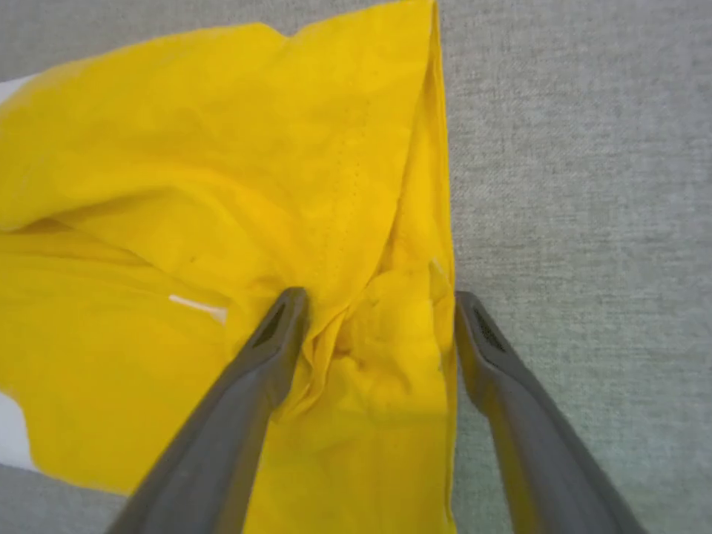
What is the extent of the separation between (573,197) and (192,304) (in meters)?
0.109

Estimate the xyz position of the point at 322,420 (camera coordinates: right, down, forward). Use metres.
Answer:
(-0.009, 0.040, 0.096)

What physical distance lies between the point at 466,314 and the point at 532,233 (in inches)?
1.02

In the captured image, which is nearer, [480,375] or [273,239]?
[480,375]

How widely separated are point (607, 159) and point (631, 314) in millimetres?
38

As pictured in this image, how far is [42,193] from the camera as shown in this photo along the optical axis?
11.1 centimetres

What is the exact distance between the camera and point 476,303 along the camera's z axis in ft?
0.300

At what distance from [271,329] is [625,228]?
8.9 cm

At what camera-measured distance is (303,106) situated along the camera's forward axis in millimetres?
95

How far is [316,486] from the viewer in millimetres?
102

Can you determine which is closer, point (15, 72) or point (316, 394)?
point (316, 394)

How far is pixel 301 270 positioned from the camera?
0.101 m

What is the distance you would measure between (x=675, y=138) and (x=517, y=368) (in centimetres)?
6.8

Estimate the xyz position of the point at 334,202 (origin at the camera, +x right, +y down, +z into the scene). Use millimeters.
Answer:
(-6, -17, 97)

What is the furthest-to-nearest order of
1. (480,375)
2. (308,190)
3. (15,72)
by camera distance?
(15,72) → (308,190) → (480,375)

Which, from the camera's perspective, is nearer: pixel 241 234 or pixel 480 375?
pixel 480 375

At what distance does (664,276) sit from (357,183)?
7.6cm

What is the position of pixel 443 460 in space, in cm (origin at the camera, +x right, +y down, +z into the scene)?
(2.3, 5.0, 9.3)

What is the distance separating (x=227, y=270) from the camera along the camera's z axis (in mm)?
103

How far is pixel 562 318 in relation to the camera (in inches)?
3.41

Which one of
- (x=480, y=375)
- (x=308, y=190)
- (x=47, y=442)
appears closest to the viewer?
(x=480, y=375)

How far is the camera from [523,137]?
0.303ft

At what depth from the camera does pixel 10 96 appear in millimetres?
131
